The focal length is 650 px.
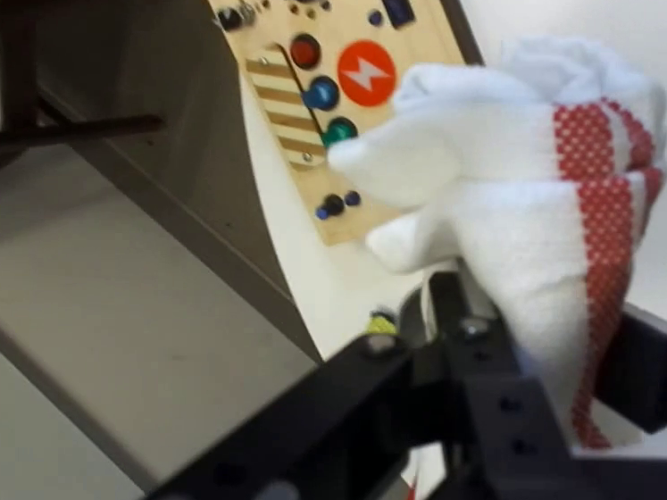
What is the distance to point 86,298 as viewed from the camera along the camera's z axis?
1431 millimetres

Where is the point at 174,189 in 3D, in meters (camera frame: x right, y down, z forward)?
(-0.390, -0.150, 1.654)

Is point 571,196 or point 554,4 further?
point 554,4

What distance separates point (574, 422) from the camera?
13.6 centimetres

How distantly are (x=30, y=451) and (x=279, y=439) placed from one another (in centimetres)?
128.3

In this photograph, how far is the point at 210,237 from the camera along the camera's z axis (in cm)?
162.4

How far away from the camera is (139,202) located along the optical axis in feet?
5.40

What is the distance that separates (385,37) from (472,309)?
0.930 ft

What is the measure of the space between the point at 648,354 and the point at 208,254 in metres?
1.54

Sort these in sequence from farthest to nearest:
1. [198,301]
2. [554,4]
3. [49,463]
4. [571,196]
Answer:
[198,301]
[49,463]
[554,4]
[571,196]

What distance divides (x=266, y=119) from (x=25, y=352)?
1.06 meters

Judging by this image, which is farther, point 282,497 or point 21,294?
point 21,294

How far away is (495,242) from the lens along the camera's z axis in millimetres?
129

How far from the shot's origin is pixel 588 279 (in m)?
0.13

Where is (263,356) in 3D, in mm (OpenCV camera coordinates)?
(-156, 243, 1524)

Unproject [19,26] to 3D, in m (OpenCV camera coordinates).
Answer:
(-0.489, -0.351, 1.059)

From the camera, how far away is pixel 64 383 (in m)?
1.31

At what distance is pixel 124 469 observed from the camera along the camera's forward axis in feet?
4.14

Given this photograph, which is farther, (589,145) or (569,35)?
(569,35)

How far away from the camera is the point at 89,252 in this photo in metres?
1.50

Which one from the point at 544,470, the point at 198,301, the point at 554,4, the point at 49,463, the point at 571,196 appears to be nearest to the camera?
the point at 544,470

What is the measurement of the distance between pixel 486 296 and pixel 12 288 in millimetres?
1415

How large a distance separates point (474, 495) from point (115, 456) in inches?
51.09
